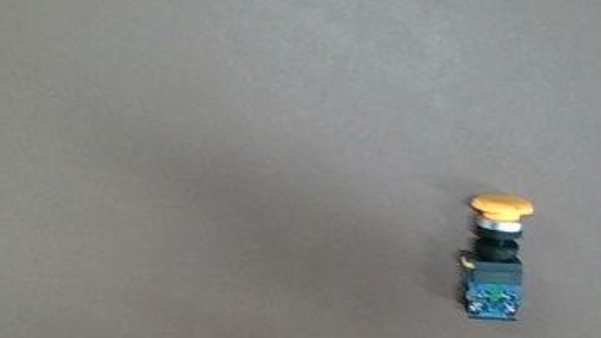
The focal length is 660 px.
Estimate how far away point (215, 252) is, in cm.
47.1
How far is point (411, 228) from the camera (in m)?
0.455
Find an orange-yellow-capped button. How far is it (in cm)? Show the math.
Pixel: (493, 207)
Edges: (473, 208), (532, 208)
Apparent span = 532 - 473 = 59 px
True span ~ 3.7 cm
Depth = focal length * true span / apparent span = 660 * 3.7 / 59 = 41.4 cm
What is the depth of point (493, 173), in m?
0.443
